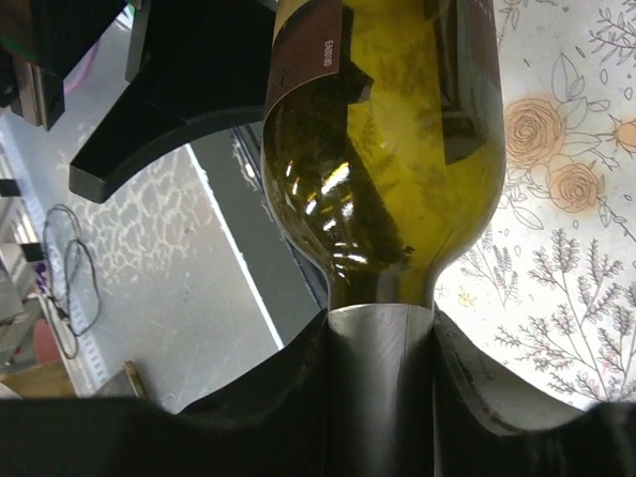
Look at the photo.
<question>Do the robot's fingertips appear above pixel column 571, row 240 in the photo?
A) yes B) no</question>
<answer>B) no</answer>
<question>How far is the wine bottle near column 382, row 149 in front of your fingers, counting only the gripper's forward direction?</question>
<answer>0.012 m</answer>
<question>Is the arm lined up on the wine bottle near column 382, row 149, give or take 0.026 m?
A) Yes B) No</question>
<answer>B) No</answer>
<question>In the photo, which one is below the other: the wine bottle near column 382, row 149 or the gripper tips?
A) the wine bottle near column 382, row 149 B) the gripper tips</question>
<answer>B) the gripper tips</answer>
